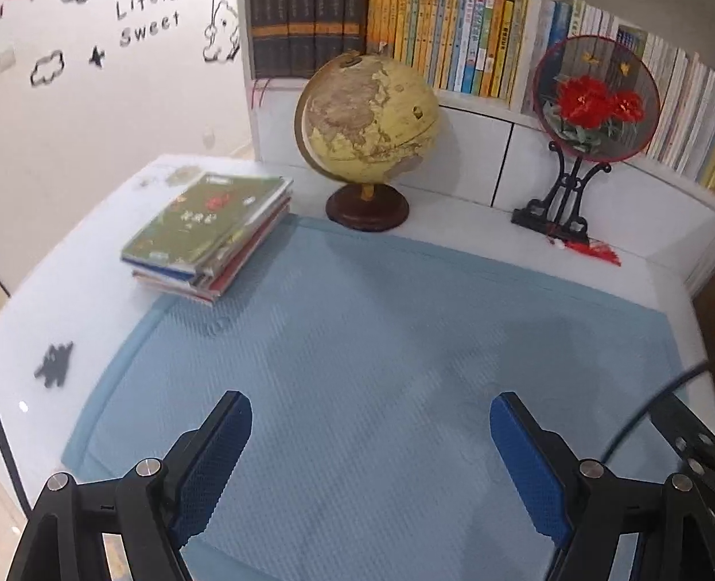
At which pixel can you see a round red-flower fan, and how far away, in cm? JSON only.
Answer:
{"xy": [595, 99], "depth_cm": 36.9}

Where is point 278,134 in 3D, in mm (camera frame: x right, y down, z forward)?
(-161, -314, 650)

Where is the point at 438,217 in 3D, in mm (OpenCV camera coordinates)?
(136, -123, 577)

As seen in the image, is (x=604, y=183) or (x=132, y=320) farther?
(x=604, y=183)

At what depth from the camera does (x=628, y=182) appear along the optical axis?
45.3cm

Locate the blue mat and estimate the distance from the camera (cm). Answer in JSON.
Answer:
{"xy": [372, 320], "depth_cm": 41.9}

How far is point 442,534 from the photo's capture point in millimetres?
255

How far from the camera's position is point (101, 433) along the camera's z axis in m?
0.302

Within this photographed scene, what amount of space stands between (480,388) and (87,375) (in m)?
0.490

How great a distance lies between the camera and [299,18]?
47.5 cm

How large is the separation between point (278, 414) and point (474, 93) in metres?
0.571

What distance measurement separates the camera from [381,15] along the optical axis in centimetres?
46.4

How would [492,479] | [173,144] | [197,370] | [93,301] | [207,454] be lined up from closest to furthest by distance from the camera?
[207,454] → [492,479] → [197,370] → [93,301] → [173,144]

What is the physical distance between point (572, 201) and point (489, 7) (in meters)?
0.356

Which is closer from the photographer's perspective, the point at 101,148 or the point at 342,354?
the point at 342,354

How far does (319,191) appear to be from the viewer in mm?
629

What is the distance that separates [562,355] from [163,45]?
2.049 metres

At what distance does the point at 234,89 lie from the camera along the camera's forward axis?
1965 mm

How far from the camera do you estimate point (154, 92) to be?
1377 mm

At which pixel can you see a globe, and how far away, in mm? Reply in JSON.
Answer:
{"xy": [366, 119], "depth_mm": 389}
